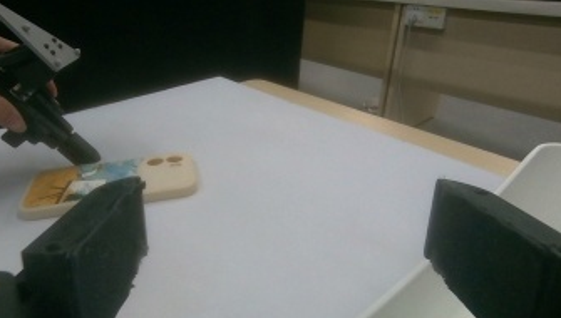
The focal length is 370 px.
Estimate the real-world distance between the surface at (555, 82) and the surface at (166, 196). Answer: 1.56 meters.
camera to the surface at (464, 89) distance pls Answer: 1.63 meters.
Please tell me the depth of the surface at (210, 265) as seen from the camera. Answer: 0.28 meters.
